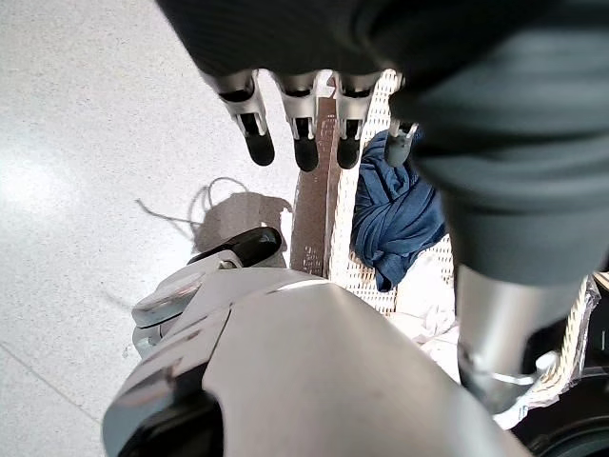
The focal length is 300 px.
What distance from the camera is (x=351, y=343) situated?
0.255ft

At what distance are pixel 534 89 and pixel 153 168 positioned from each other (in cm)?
70.0

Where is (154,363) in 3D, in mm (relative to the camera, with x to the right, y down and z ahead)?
(-48, 36, 91)

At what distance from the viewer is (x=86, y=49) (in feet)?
1.964

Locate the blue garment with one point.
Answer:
[395, 214]

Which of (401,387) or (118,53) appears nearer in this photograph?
(401,387)

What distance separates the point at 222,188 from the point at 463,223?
64.9cm

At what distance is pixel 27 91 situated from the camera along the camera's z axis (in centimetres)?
57.0

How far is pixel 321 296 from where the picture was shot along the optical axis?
0.097 m

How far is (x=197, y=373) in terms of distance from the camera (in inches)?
3.04

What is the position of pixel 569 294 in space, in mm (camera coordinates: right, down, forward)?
(54, 10, 63)

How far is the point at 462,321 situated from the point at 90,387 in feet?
2.432

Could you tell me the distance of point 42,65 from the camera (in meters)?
0.578

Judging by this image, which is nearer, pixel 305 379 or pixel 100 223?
pixel 305 379

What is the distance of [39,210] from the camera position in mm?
575

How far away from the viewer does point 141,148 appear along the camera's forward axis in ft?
2.039

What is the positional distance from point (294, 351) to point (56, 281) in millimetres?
703

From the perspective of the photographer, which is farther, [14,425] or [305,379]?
[14,425]
